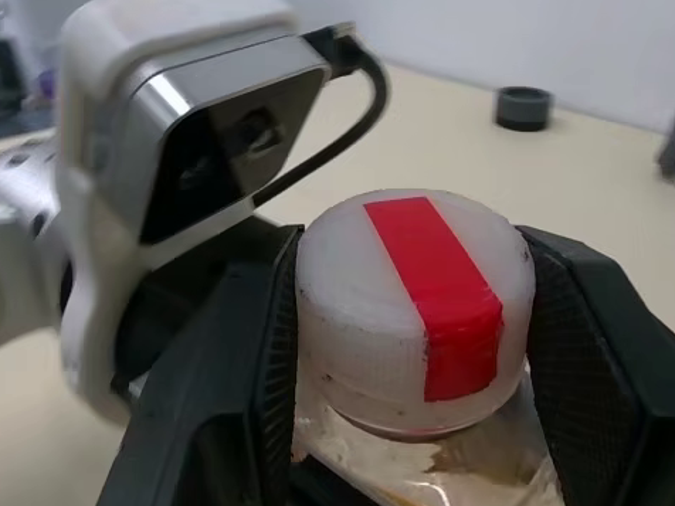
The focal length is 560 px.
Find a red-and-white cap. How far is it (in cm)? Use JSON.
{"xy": [417, 278], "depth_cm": 8.2}
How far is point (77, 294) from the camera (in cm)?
13.8
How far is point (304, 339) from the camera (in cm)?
8.7
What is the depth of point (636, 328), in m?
0.066
